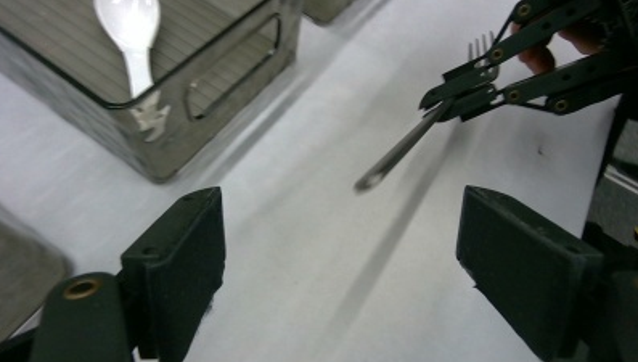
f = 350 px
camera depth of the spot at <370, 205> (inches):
9
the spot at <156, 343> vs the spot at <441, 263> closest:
spot at <156, 343>
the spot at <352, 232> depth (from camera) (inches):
9
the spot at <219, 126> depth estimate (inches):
9
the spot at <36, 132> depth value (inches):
9
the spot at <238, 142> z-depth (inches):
9
